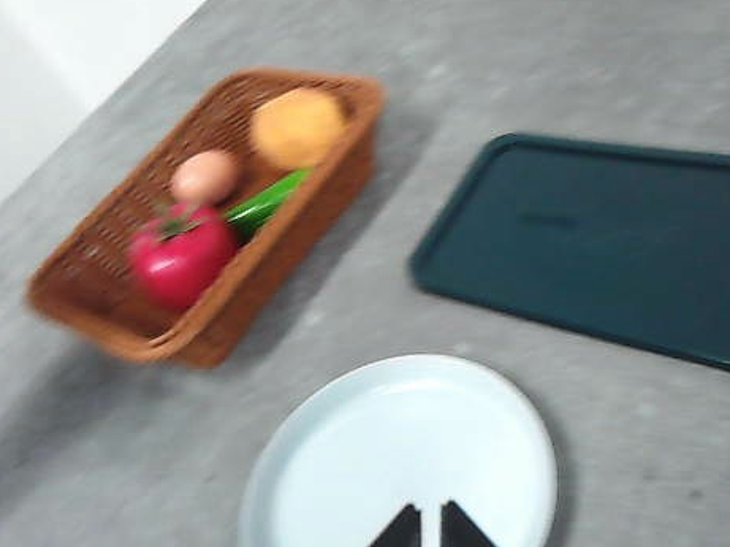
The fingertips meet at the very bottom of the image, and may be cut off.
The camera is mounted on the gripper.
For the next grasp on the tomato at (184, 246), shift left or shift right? left
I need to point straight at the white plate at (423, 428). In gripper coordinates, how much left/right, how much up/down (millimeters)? 3mm left, 129mm down
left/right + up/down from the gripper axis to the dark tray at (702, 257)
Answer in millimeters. 170mm right, 33mm down
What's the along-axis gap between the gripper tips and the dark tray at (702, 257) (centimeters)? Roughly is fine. approx. 33cm
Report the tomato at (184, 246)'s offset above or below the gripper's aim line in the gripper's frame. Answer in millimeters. 41mm down
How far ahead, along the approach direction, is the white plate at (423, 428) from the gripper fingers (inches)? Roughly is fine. approx. 11in
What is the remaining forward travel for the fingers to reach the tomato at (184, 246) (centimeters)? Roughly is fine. approx. 40cm
